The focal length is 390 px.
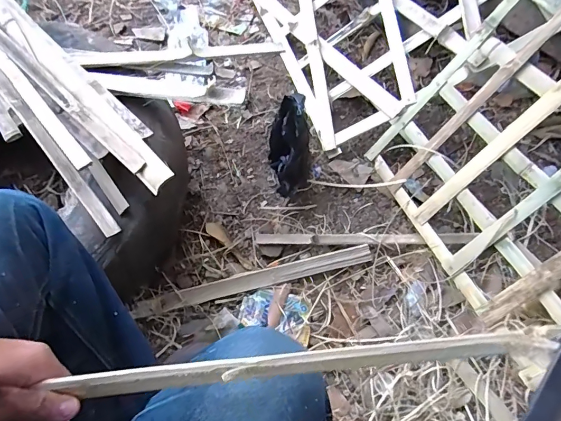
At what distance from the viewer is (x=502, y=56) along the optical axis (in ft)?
2.319

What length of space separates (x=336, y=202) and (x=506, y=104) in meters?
0.495

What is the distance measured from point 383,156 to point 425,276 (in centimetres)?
28.0

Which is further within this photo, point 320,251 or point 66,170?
point 320,251

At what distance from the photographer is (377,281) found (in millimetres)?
771

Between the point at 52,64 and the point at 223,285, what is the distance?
1.544 feet

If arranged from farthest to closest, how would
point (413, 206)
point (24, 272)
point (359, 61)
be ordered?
point (359, 61)
point (413, 206)
point (24, 272)

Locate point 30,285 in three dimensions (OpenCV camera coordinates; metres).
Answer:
(-0.261, 0.079, 0.409)

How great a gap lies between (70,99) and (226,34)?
54.0 cm

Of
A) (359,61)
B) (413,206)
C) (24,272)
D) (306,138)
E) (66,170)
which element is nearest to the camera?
(24,272)

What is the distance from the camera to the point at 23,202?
16.78 inches

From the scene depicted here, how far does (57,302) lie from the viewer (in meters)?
0.432

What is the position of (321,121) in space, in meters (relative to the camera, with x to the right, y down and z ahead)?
(0.093, -0.198, 0.875)

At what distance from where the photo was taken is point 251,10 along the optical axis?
3.431ft

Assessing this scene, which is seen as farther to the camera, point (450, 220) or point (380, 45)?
point (380, 45)

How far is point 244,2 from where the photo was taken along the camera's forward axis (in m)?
1.054

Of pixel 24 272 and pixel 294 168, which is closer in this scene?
pixel 24 272

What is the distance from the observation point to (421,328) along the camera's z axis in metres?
0.710

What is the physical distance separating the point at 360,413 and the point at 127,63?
2.389ft

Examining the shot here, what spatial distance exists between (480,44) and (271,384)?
0.716 m

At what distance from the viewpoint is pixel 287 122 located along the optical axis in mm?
695

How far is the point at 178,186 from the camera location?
0.654 m

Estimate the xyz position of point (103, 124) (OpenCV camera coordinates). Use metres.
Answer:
(-0.261, -0.127, 0.576)
